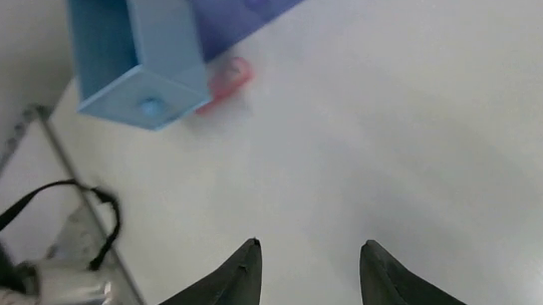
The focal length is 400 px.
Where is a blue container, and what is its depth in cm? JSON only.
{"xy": [141, 24], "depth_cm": 28.3}
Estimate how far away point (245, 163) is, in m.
0.41
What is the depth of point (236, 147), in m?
0.42
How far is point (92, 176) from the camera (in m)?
0.54
